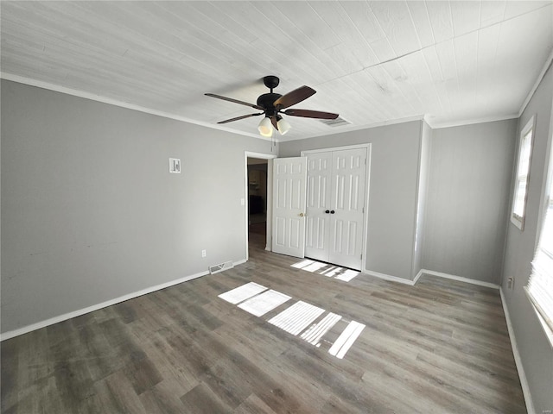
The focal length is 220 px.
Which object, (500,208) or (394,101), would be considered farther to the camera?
(500,208)

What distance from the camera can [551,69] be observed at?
66.3 inches

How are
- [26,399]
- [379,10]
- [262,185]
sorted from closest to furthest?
1. [379,10]
2. [26,399]
3. [262,185]

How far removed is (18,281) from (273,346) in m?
2.58

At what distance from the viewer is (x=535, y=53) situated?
165cm

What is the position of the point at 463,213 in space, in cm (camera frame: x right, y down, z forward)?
(298, 10, 351)

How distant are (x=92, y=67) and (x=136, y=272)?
2.36 metres

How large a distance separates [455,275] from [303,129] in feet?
11.6

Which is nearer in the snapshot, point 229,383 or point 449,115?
point 229,383

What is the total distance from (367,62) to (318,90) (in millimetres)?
594

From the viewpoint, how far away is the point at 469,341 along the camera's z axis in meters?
2.16

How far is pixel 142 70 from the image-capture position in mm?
1997

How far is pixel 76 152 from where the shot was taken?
2.45m

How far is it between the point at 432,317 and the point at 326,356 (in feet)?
4.88

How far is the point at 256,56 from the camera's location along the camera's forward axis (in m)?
1.73

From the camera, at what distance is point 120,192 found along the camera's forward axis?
2.79m

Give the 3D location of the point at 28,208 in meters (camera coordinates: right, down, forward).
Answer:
(-2.47, 0.01, 2.19)

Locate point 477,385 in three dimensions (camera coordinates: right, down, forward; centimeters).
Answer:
(152, 136, 167)

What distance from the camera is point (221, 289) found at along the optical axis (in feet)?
10.6

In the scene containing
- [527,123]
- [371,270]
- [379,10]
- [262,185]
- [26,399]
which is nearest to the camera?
[379,10]

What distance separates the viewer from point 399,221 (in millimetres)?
3432

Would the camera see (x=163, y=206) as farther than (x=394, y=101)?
Yes

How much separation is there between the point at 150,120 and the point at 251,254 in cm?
316
